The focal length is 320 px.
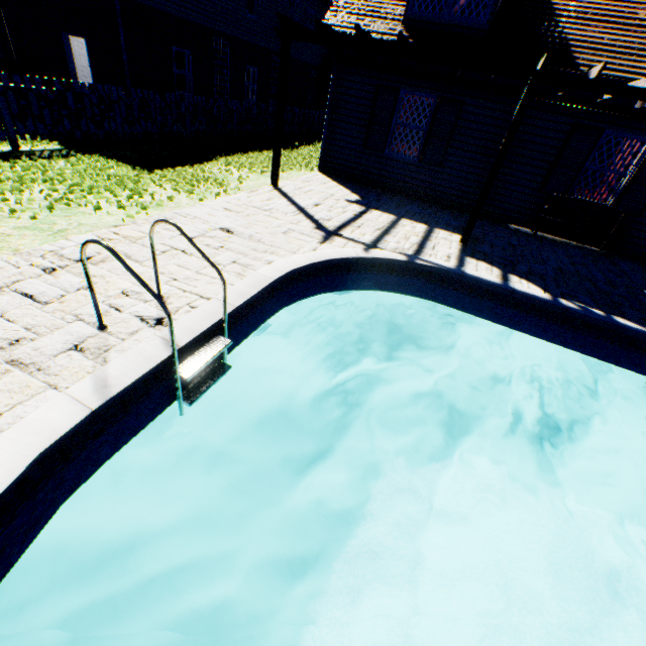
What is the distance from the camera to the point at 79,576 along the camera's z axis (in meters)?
2.82

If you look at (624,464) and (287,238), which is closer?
(287,238)

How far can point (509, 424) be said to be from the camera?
6.39m

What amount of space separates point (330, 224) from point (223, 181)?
326 centimetres

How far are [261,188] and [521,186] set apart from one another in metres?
6.94

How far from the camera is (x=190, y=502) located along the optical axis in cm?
427

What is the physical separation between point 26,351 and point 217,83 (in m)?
17.5

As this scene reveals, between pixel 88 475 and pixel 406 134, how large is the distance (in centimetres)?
1054

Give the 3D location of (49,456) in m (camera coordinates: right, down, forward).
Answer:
(-1.83, 0.90, 2.16)

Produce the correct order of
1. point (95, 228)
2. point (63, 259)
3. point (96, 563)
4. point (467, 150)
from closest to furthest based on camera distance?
point (96, 563), point (63, 259), point (95, 228), point (467, 150)

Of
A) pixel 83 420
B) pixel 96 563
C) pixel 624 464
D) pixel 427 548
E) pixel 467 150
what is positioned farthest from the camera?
pixel 467 150

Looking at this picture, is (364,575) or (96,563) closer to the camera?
(96,563)

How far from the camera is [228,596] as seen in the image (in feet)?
11.7

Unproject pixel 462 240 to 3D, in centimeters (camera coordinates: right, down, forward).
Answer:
(304, -179, 702)

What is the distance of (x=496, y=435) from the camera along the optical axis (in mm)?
6105

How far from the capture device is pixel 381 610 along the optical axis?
3.70m

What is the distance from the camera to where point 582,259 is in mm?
7656

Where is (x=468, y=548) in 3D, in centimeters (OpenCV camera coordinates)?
(199, 307, 440)

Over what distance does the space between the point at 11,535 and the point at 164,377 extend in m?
1.36

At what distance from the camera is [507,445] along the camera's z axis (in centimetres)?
596

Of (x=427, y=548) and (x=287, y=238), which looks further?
(x=287, y=238)

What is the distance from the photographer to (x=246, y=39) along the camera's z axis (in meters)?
16.1

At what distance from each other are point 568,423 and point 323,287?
5340 mm
